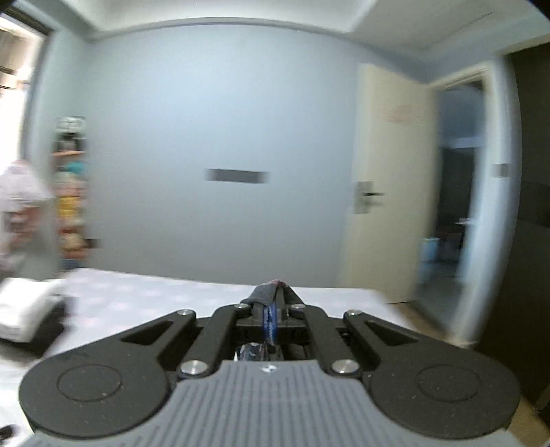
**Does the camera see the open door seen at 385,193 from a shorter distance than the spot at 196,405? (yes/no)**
No.

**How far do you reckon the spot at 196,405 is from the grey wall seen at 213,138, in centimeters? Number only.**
191

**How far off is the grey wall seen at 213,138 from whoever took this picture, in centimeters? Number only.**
176

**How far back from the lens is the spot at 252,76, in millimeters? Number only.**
1664

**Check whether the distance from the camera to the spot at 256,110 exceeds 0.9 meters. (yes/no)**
Yes.

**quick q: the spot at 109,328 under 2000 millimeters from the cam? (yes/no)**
Yes.

